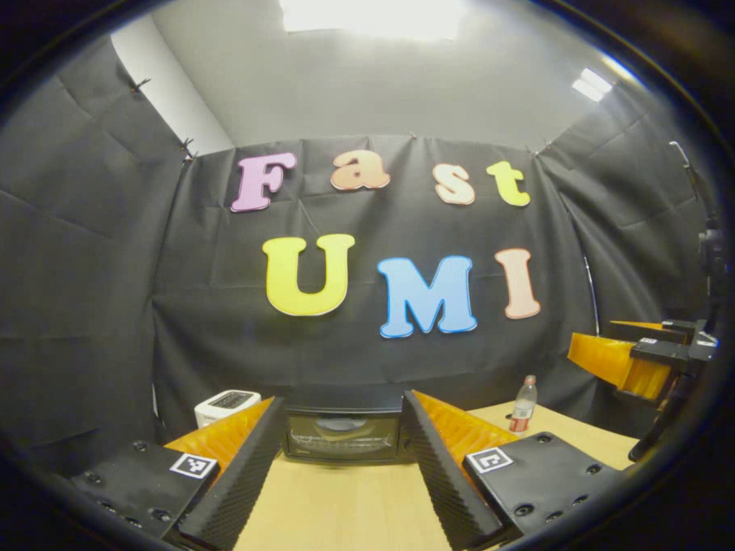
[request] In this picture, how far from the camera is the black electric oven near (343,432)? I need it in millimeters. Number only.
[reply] 511
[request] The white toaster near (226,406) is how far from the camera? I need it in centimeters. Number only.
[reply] 52.8
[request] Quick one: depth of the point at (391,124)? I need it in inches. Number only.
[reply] 99.1
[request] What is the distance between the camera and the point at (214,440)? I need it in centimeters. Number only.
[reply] 7.5
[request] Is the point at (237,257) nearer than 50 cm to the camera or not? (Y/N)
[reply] N
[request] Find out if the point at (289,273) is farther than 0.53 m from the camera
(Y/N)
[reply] Y
